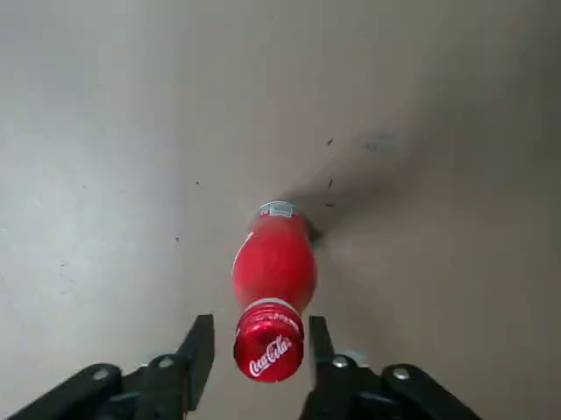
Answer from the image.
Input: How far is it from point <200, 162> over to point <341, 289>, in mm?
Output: roughly 175 mm
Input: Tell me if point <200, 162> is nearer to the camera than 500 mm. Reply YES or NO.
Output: YES
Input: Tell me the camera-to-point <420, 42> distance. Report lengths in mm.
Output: Around 274 mm.
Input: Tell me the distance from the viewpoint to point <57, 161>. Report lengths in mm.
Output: Roughly 300 mm from the viewpoint.
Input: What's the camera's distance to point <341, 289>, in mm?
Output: About 321 mm from the camera.
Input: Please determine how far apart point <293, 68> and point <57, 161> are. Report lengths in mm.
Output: That's roughly 223 mm.
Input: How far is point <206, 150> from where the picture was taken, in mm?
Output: It's 296 mm away.
